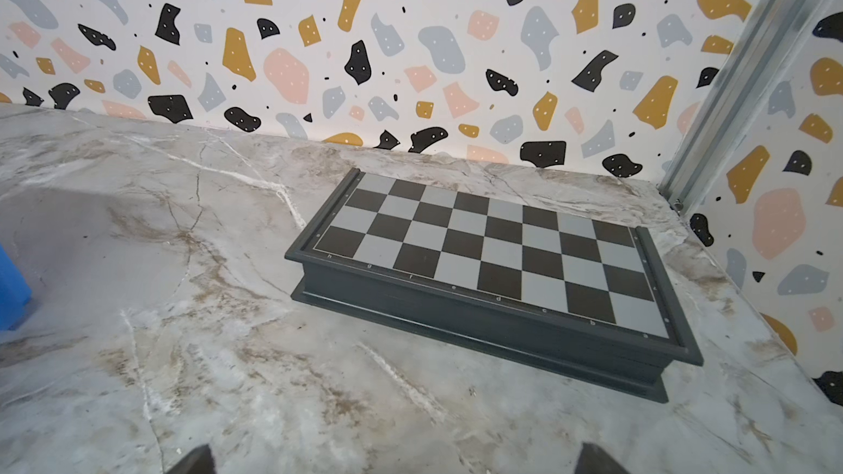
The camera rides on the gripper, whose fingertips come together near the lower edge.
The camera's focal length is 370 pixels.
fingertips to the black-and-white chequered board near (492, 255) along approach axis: 0.16 m
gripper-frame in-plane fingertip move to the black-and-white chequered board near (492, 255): right: 0.07 m, down: 0.03 m
